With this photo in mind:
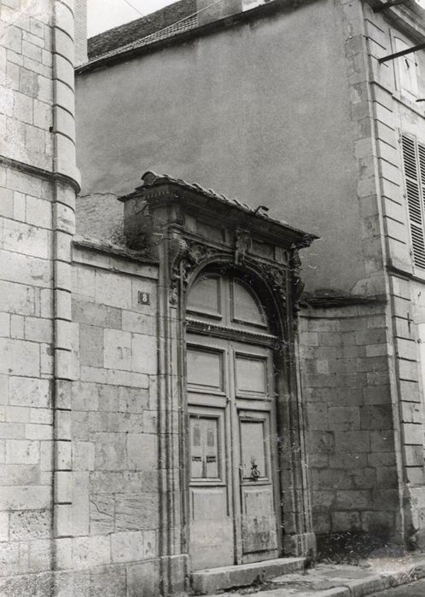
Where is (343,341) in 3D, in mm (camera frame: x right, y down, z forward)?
(1589, 523, 9938)

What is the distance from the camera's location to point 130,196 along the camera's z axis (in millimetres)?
8273

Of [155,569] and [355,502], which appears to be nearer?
[155,569]

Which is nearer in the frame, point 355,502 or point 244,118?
point 355,502

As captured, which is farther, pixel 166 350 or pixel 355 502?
pixel 355 502

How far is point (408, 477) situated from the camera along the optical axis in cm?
957

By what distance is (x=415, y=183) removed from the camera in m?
11.2

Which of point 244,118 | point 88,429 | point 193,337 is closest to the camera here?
point 88,429

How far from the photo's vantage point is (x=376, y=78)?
1063 cm

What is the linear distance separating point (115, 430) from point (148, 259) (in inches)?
65.6

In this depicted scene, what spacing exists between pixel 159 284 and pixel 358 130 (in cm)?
410

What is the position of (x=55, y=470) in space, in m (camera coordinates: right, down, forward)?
(-1.21, 1.33, 6.32)

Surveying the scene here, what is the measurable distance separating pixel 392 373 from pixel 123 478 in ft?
13.3

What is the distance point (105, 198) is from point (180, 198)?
139 inches

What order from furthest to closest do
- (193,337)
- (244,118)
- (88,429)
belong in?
(244,118) → (193,337) → (88,429)

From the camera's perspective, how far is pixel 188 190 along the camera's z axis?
8.02 metres

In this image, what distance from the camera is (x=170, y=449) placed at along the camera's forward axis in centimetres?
745

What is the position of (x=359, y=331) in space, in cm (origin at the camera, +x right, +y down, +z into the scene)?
(179, 40, 994)

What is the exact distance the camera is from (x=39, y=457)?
6.23 meters

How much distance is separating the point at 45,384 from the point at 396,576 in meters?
4.31

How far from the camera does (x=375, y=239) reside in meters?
10.1

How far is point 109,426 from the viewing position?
6.98 m

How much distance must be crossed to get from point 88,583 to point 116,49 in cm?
1006
